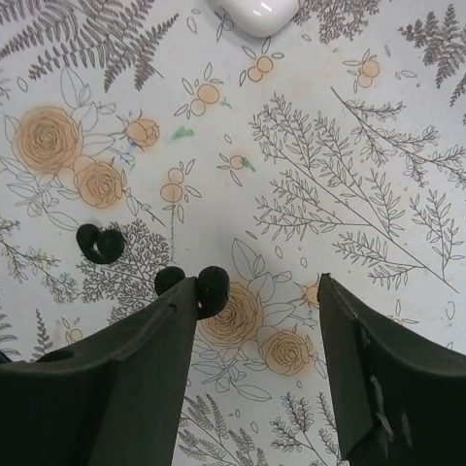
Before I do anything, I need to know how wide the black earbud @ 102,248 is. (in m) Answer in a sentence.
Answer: The span of the black earbud @ 102,248 from edge to edge is 0.026 metres.
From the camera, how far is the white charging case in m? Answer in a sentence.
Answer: From the lens, the white charging case is about 0.201 metres away.
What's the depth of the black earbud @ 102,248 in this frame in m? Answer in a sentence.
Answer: From the viewpoint of this photo, the black earbud @ 102,248 is 0.210 metres away.
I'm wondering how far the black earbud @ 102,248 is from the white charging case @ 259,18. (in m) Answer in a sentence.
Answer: The black earbud @ 102,248 lies at a distance from the white charging case @ 259,18 of about 0.150 metres.
